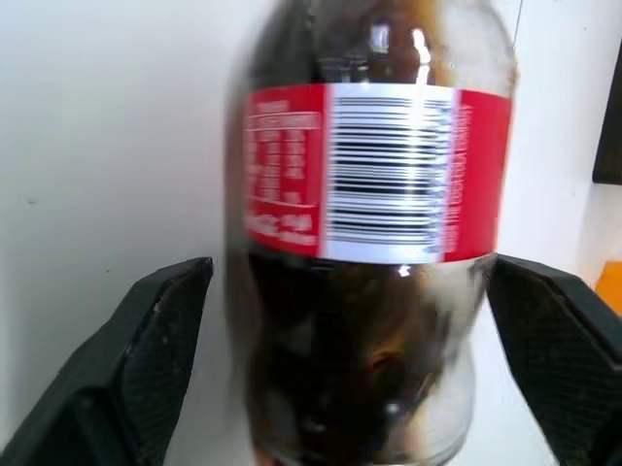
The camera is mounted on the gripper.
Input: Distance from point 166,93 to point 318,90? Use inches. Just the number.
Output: 1.5
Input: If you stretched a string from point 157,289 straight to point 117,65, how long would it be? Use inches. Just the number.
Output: 1.9
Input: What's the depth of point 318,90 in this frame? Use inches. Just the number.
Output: 2.7
